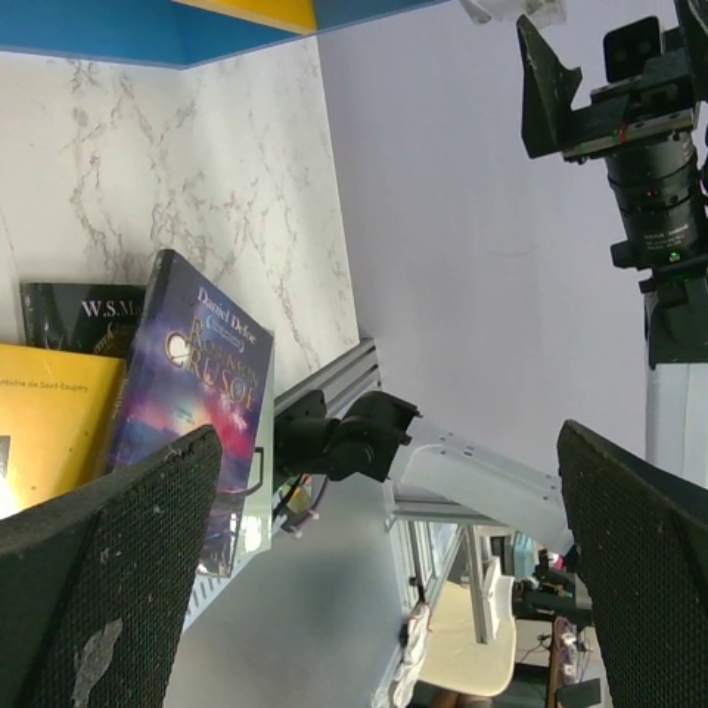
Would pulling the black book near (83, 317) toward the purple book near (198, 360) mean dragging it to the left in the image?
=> no
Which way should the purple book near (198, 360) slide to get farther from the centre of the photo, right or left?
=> left
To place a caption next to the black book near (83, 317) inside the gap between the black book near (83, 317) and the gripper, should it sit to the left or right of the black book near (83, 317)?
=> right
